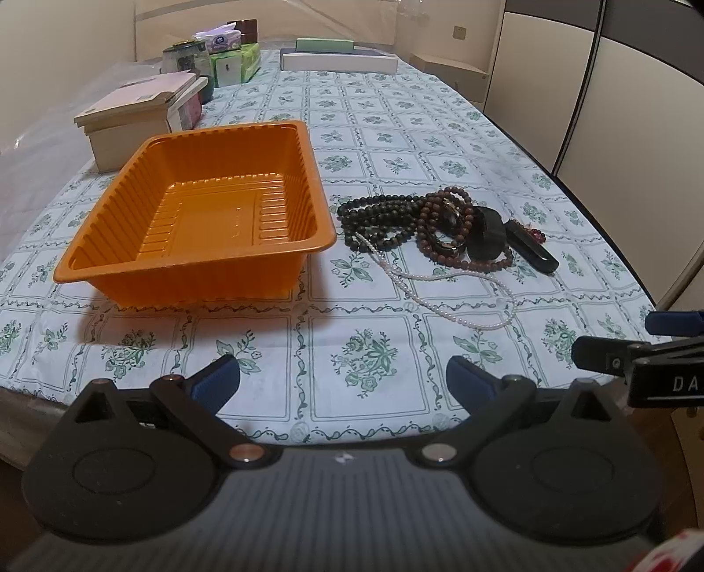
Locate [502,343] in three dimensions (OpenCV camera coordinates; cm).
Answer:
(12.7, 5.2, 23.7)

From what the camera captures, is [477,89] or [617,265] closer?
[617,265]

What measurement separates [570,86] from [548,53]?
10.75 inches

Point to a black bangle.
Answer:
(449,250)

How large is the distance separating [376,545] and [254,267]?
7.53 inches

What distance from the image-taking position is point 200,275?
0.206 m

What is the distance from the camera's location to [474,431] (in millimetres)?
64

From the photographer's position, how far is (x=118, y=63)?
122.5 centimetres

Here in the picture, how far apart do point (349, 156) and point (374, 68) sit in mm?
653

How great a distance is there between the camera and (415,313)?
0.254m

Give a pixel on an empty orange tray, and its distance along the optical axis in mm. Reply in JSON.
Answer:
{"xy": [132, 185], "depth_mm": 285}

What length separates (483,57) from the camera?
1.696m

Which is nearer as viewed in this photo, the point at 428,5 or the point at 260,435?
the point at 260,435

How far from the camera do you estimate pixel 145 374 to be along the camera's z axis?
190 millimetres

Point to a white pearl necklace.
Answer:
(440,295)

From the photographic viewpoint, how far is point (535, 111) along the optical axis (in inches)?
55.42

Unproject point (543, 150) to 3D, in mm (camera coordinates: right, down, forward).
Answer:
(1063, -684, 1407)

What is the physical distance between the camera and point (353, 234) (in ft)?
1.042

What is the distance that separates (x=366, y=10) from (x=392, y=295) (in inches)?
76.87

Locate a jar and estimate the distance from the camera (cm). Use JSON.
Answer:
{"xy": [188, 58], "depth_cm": 54.9}

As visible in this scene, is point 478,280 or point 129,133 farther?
point 129,133
